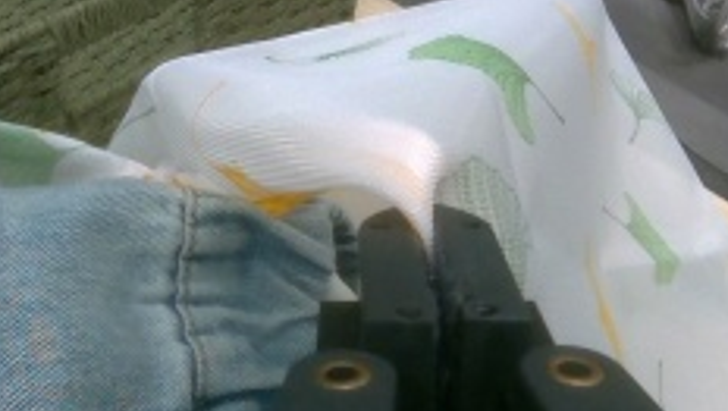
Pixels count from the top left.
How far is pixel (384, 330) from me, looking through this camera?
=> 79 mm
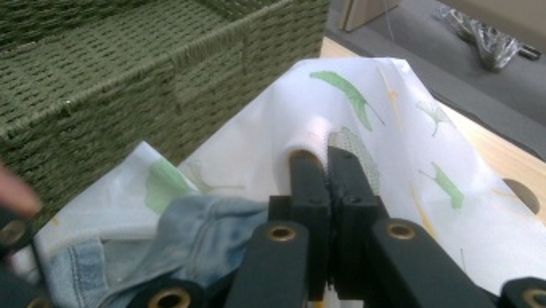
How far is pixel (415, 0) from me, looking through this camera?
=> 2161 mm
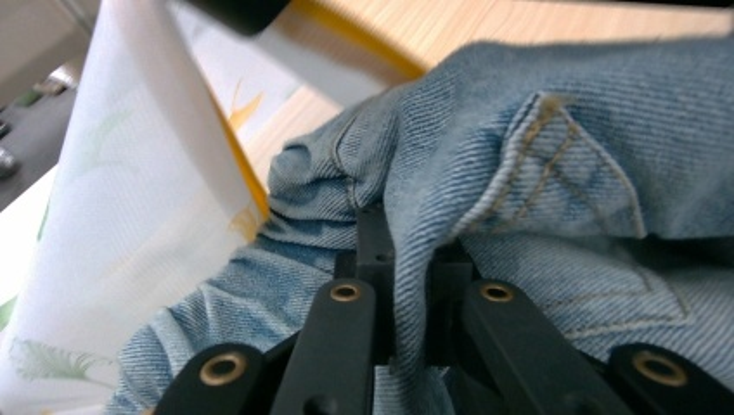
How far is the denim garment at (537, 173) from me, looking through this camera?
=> 78 mm
